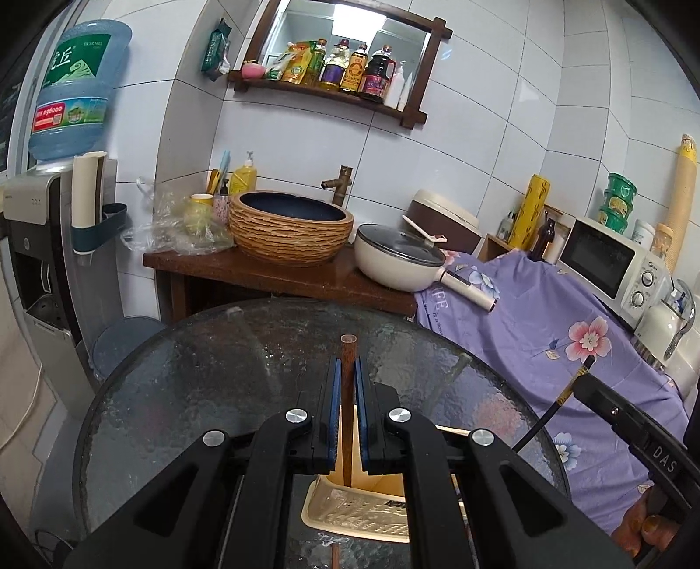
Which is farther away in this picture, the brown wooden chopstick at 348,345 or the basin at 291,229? The basin.
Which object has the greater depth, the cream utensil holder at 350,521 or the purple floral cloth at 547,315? The purple floral cloth.
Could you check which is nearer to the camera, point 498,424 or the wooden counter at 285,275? Point 498,424.
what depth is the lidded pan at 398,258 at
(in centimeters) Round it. 69 cm.
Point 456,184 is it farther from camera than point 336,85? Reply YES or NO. YES.
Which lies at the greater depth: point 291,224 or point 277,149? Point 277,149.
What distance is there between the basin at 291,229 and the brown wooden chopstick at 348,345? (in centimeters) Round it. 57 cm.
